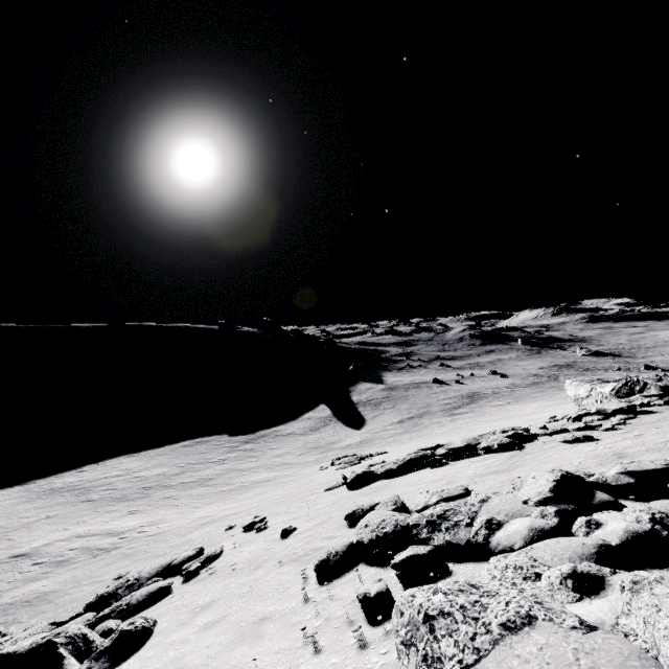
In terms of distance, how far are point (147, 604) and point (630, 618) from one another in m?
11.0

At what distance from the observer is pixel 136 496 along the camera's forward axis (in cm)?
2638

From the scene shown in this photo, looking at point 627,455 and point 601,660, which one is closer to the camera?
point 601,660

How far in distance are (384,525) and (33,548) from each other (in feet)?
74.8

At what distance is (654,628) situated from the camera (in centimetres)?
266

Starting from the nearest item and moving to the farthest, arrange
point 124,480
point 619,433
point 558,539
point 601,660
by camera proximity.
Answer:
point 601,660 < point 558,539 < point 619,433 < point 124,480

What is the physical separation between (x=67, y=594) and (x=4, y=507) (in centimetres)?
2334

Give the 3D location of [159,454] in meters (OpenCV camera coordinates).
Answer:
(-21.08, 14.41, 40.28)

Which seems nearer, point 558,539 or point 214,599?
point 558,539

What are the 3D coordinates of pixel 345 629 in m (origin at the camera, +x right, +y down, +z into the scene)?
(0.16, 4.33, 4.90)

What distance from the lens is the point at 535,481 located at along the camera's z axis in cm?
640

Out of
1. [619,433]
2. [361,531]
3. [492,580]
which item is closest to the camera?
[492,580]

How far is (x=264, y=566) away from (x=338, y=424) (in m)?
38.3

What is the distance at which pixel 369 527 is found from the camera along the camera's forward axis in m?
7.56

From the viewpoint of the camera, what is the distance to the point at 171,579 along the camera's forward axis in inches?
416

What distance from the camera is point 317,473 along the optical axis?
25641 millimetres

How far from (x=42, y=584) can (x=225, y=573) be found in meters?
12.2

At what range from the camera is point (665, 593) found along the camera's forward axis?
2.94m

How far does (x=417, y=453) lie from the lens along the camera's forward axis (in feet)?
49.7

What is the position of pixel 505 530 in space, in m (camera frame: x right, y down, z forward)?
(2.71, 3.11, 5.31)

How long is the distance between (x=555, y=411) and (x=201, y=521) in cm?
2965

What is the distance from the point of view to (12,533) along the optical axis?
70.0 feet

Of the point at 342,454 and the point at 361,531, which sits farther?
the point at 342,454
